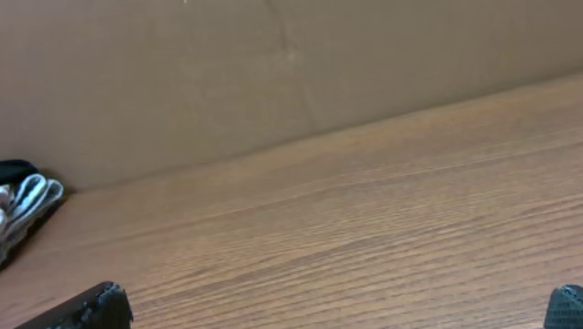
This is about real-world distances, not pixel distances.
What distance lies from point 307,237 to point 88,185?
46.3 cm

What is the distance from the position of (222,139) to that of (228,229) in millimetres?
204

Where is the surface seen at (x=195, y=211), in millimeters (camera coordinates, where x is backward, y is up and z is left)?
(-572, -57, 116)

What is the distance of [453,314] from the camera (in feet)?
1.002

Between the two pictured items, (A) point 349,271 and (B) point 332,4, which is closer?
(A) point 349,271

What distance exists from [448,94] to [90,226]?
0.524 meters

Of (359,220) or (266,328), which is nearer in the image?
(266,328)

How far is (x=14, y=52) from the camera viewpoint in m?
0.635

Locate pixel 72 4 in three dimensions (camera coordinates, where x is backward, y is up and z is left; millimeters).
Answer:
(-585, 203, 276)

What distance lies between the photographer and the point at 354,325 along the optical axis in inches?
13.02

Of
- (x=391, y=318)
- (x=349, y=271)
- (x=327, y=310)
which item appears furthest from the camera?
(x=349, y=271)

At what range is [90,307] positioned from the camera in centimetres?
8.6

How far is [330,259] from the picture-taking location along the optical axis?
0.403 metres

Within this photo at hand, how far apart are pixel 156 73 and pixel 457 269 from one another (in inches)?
18.59

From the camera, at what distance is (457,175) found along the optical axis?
44.7 cm

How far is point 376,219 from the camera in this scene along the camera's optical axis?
0.430 metres

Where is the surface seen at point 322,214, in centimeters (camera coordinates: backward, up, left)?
(-47.2, -5.2, -3.4)

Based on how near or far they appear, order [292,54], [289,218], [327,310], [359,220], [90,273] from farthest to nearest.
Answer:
[292,54] > [90,273] > [289,218] > [359,220] > [327,310]

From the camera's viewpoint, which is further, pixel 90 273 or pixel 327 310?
pixel 90 273

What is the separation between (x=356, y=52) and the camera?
57.9 centimetres

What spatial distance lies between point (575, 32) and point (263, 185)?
1.468ft

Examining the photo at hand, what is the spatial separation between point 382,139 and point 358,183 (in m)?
0.100

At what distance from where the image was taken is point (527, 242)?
335 millimetres
